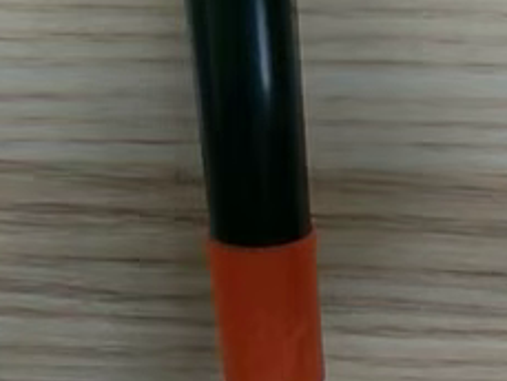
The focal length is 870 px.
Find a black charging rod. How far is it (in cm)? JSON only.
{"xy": [244, 65], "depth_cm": 9.1}
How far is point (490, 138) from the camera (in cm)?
12.4
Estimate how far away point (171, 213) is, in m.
0.129
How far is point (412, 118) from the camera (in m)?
0.123
